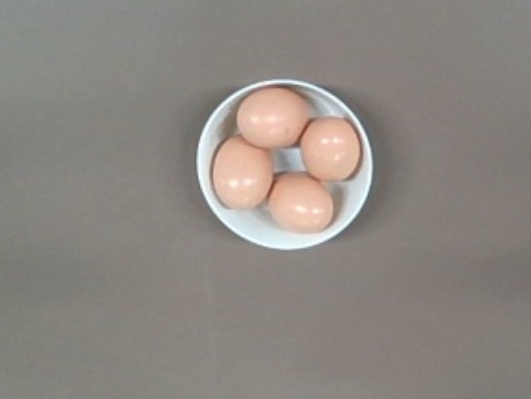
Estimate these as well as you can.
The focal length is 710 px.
Question: distance camera the bowl
A. 0.728 m B. 0.353 m C. 0.507 m D. 0.246 m
Answer: C. 0.507 m

Question: What is the distance between the camera and the smooth brown egg at 274,113?
A. 0.221 m B. 0.103 m C. 0.048 m D. 0.474 m
Answer: D. 0.474 m

Question: Calculate the distance from the smooth brown egg at 274,113 to the bowl at 254,223.
A. 0.051 m B. 0.083 m C. 0.031 m
Answer: B. 0.083 m

Question: Let's figure out how wide the smooth brown egg at 274,113 is.
A. 0.095 m B. 0.047 m
Answer: B. 0.047 m

